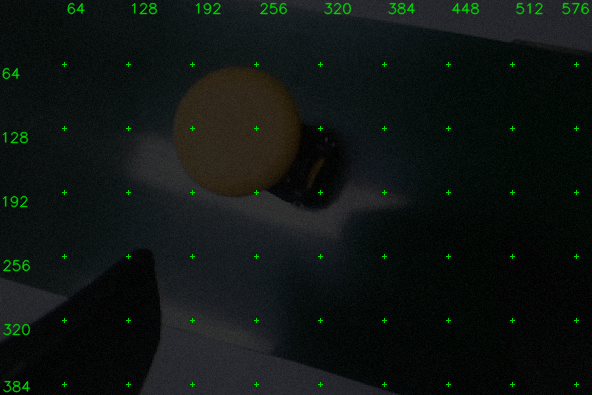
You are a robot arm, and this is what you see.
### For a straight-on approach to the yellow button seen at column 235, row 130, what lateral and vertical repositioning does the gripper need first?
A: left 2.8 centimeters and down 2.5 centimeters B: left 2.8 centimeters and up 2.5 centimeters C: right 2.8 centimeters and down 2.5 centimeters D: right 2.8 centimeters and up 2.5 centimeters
B

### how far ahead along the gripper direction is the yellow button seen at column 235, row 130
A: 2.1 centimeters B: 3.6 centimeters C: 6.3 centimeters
B

